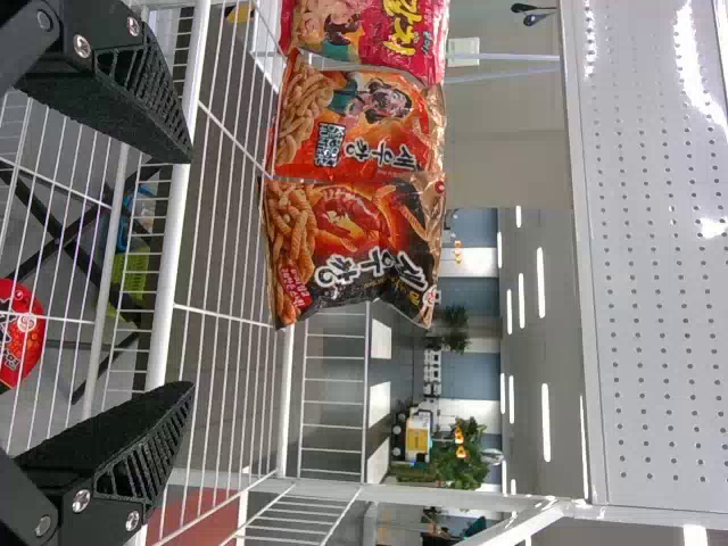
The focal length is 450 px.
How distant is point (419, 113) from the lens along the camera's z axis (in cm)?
54.1

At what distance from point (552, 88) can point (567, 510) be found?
5.107ft

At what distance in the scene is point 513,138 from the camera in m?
1.63

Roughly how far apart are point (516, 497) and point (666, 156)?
0.43 meters

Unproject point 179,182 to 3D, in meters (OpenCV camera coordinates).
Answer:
(-0.142, -0.066, 0.333)

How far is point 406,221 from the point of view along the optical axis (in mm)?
456

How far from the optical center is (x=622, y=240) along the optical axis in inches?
19.99

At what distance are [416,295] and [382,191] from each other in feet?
0.37

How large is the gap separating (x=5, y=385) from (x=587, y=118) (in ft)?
2.55

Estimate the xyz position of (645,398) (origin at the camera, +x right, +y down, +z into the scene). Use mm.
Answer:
(294, 137, 472)

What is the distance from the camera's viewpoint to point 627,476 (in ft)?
1.51

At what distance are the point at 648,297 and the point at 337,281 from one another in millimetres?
344

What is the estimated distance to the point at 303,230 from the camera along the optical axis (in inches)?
18.25

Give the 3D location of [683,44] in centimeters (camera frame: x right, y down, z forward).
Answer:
(38.4, -27.6, 54.4)

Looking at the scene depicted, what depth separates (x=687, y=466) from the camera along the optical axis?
0.45 m

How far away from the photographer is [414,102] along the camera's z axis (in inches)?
21.28

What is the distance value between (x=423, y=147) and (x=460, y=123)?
4.018ft

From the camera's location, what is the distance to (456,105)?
168.0cm
